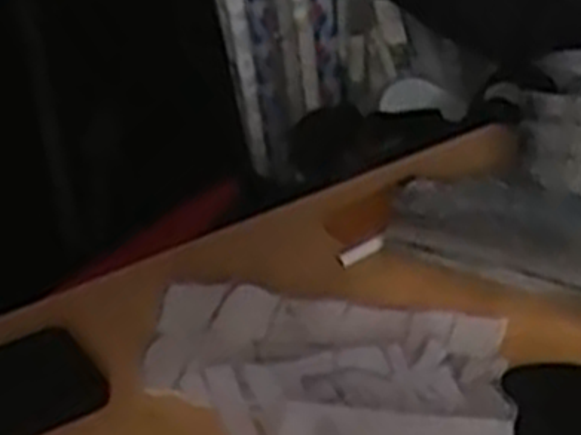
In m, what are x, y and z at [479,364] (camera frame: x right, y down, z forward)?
(0.102, 0.079, 0.610)

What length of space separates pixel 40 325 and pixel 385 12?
1001 mm

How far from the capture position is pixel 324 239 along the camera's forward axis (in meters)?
0.75

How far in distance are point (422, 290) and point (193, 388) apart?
155 millimetres

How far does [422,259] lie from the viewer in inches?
27.19

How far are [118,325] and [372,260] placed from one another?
0.16 meters

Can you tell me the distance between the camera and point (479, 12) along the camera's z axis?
134.3 cm

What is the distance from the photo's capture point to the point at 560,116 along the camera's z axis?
2.214 ft

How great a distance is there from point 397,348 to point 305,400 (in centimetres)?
6.4

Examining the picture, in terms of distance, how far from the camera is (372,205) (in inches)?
31.11

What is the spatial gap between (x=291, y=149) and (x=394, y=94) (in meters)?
0.18

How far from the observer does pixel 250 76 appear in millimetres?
1710

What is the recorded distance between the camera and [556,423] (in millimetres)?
571

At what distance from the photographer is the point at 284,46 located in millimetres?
1693

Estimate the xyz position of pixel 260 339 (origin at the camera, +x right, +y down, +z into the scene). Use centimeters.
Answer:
(-1.7, 7.1, 66.2)

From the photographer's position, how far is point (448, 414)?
1.903ft

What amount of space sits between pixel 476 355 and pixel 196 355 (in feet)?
0.52

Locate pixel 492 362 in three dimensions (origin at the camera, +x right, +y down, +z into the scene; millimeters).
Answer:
(109, 78, 609)
